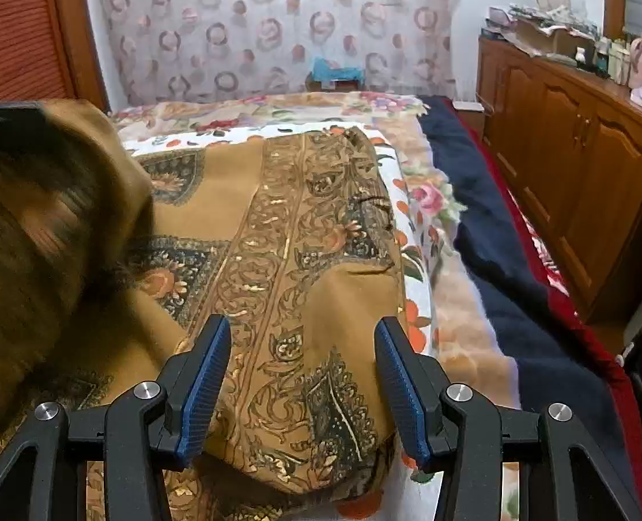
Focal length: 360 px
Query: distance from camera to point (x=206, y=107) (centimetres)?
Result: 136.3 cm
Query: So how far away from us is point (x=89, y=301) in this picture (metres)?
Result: 0.205 m
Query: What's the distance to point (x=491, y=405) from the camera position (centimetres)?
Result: 7.3 cm
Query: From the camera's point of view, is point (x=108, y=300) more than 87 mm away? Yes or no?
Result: Yes
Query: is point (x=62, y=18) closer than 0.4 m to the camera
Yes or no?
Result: No
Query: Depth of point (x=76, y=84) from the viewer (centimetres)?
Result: 110.4 cm
